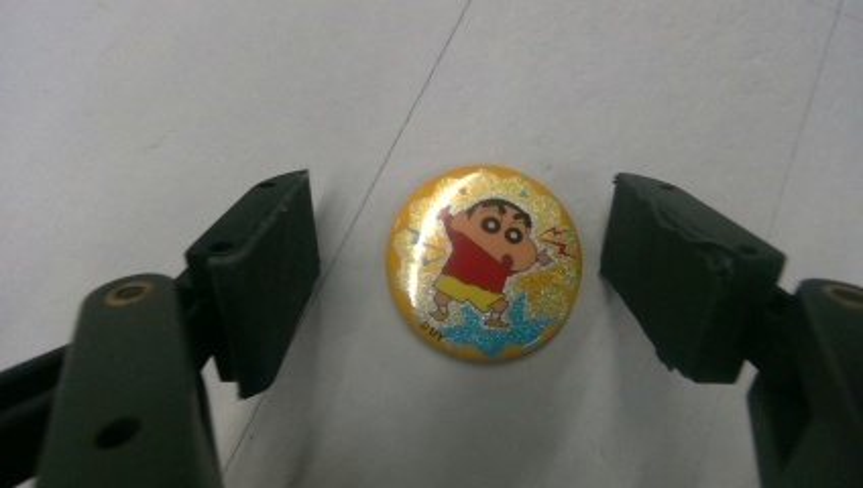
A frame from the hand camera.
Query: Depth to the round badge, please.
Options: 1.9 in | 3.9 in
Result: 3.9 in
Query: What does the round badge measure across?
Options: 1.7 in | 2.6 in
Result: 1.7 in
